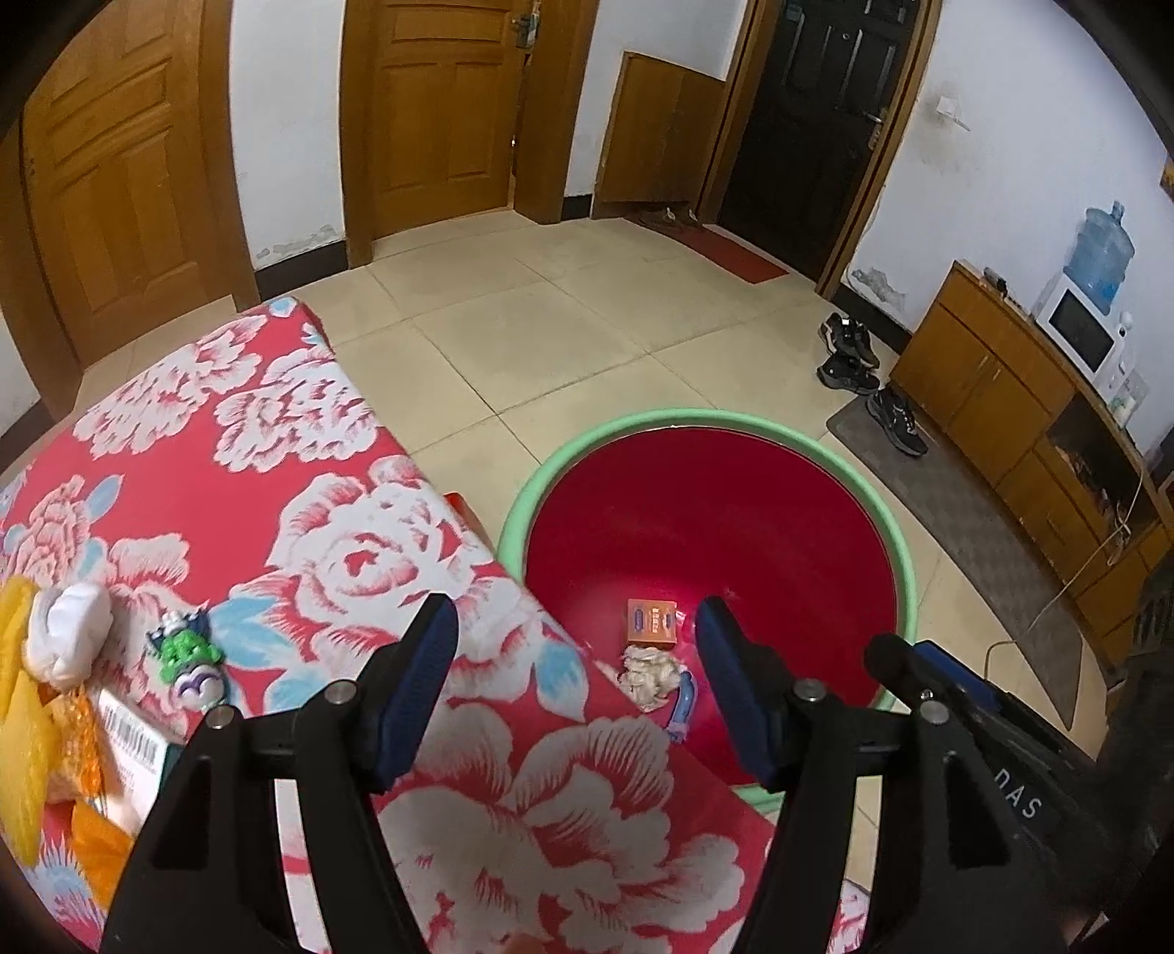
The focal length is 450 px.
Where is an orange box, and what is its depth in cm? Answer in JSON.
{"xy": [650, 622], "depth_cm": 41.0}
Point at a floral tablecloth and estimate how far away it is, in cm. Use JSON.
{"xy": [221, 470], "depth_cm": 18.1}
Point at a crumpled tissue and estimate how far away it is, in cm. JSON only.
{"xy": [650, 676], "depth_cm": 38.6}
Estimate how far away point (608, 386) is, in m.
1.13
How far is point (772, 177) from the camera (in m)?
1.85
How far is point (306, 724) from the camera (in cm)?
6.1
